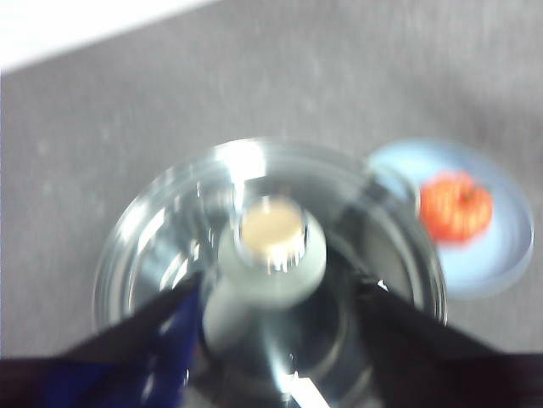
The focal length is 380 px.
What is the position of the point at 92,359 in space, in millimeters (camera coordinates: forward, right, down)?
(77, -37, 31)

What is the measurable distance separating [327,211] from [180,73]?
0.398 m

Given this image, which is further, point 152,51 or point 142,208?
point 152,51

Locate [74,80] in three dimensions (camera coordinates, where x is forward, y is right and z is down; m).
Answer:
(0.594, -0.313, -0.191)

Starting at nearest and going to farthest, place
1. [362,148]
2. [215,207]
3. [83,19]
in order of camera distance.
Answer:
1. [215,207]
2. [362,148]
3. [83,19]

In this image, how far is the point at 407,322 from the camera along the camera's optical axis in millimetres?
92

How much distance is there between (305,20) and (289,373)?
0.605m

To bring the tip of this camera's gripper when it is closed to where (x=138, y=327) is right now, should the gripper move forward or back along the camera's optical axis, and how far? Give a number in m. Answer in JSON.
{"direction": "back", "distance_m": 0.042}

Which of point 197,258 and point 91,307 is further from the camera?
point 91,307

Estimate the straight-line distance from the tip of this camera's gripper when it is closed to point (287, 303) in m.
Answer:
0.101

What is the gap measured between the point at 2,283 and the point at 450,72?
0.666m

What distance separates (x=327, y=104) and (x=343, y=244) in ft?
0.983

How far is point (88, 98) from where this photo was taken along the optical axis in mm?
572

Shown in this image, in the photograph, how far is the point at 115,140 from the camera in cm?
52.6

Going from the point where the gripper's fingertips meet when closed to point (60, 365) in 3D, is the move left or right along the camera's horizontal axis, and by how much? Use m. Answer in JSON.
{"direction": "left", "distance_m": 0.033}

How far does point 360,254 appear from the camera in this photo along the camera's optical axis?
12.76 inches

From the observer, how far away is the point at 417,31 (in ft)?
2.204

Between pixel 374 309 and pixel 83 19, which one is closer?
pixel 374 309

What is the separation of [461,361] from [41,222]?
0.495m

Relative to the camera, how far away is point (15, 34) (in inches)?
23.01

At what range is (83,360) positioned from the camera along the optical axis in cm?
6.9

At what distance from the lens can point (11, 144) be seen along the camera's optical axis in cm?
52.2

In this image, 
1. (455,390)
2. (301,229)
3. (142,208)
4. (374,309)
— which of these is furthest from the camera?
(142,208)

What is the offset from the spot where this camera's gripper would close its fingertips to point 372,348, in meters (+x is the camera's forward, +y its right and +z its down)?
(-0.021, 0.027, 0.014)

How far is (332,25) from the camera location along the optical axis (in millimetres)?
682

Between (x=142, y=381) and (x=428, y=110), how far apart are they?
1.865ft

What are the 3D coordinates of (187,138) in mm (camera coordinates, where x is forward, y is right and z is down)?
(530, -124, -91)
